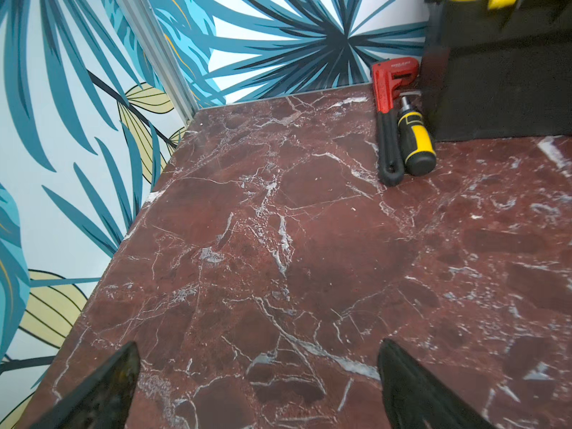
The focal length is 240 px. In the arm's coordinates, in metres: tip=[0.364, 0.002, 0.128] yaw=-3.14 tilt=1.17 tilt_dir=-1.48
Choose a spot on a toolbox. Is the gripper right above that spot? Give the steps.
Toolbox: at (509, 78)
Spot straight below the gripper: (290, 386)
Error right in the image: about 0.213 m
Error up in the image: about 0.192 m
Image right, in the arm's axes = (cos(yaw), sin(yaw)) = (cos(-3.14), sin(-3.14)) = (-1.000, -0.002)
Image up, in the arm's axes = (-sin(yaw), cos(yaw)) = (0.002, -1.000)
Move = error right * image right + error up * image up = 0.213 * (-1.000, -0.002) + 0.192 * (0.002, -1.000) = (-0.213, -0.192) m
Target = tip + move = (0.364, 0.002) + (-0.213, -0.192) = (0.151, -0.190) m
Distance to move = sqrt((-0.213)^2 + (-0.192)^2) = 0.287 m
Lined up (within 0.02 m)? 0.287 >= 0.02, so no
